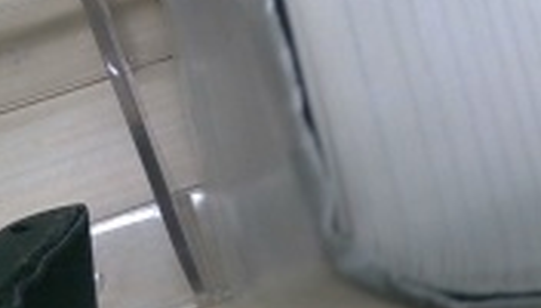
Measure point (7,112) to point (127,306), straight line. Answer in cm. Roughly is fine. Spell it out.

Nine centimetres.

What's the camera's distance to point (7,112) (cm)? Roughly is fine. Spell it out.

Twenty-seven centimetres.

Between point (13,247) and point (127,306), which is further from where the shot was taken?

Point (127,306).

